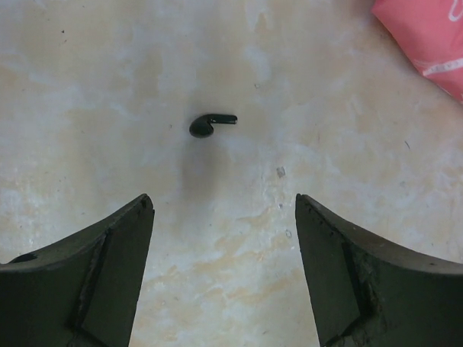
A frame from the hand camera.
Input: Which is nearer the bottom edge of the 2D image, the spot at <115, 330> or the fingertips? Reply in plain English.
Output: The spot at <115, 330> is closer to the bottom edge than the fingertips.
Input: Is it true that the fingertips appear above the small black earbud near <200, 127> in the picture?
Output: No.
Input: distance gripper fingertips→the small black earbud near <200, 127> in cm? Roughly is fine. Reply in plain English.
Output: Looks like 6 cm.
